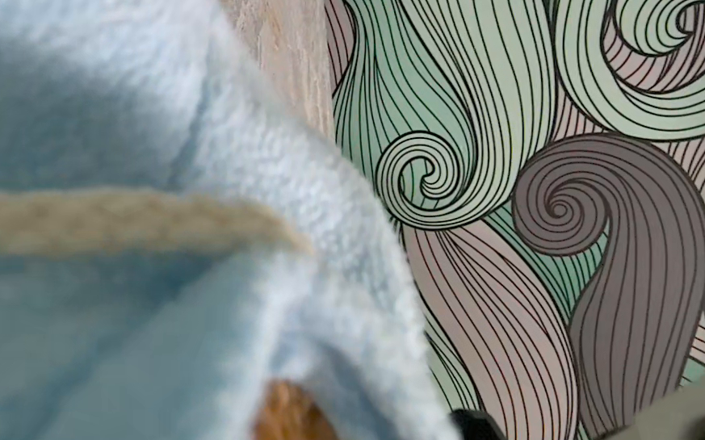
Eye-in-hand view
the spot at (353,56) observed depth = 697 mm
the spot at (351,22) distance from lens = 688 mm
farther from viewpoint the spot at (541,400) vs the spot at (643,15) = the spot at (541,400)
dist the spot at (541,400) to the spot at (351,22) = 487 mm
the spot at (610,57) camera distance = 640 mm
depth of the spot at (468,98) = 680 mm
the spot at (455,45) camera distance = 670 mm
